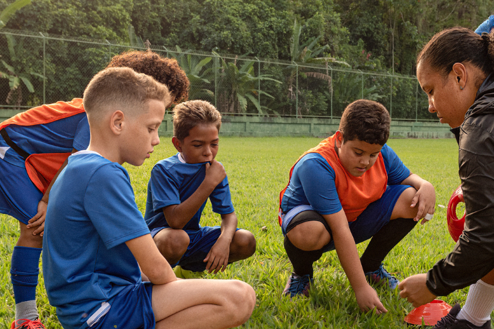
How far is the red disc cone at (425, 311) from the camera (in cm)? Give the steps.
Endpoints: (407, 323), (450, 305)
True span: about 25.2 cm
Span in the image = sqrt((450 - 407)^2 + (323 - 305)^2) = 47 px
Focal length: about 550 px
Distance from the camera = focal length * true span / span in the image = 550 * 25.2 / 47 = 294.9 cm
